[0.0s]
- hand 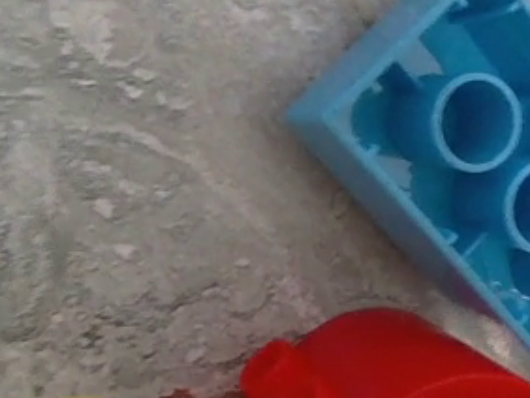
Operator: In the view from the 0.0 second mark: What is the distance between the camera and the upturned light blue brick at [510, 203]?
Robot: 9.7 centimetres
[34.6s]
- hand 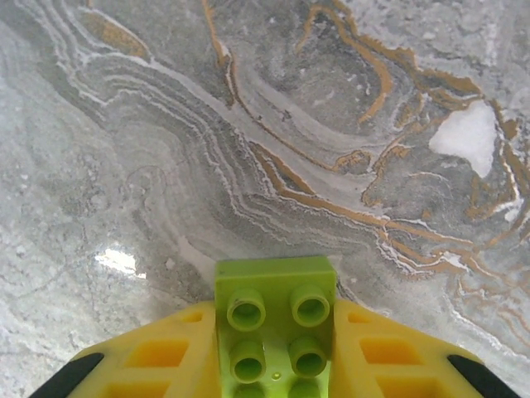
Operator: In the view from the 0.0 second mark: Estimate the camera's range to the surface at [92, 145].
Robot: 10.5 centimetres
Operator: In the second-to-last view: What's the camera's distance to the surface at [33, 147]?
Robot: 10.4 centimetres
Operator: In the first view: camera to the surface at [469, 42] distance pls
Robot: 10.3 centimetres
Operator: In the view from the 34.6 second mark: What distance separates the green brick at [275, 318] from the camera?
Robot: 8.6 centimetres
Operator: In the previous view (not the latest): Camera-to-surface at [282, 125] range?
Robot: 11.2 centimetres
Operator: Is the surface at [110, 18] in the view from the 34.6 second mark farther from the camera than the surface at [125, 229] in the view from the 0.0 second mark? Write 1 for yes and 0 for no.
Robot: 0
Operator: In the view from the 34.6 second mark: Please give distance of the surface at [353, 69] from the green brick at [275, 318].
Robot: 6.7 centimetres
